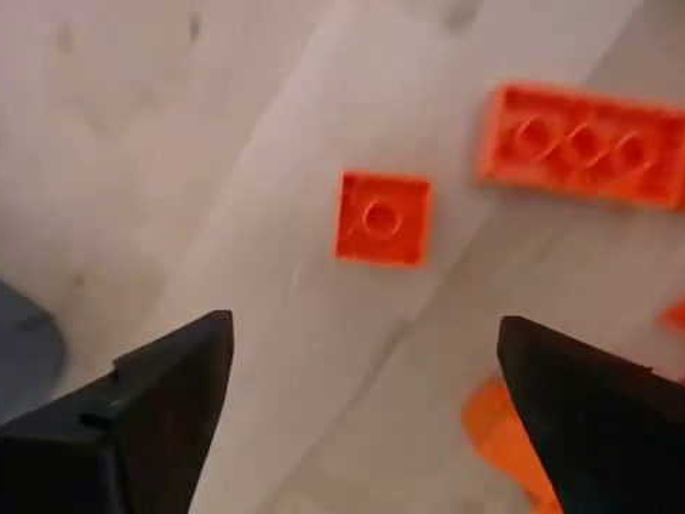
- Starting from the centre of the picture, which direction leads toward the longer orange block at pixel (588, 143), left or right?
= right
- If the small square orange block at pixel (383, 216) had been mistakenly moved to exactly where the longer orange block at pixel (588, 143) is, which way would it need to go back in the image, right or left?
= left
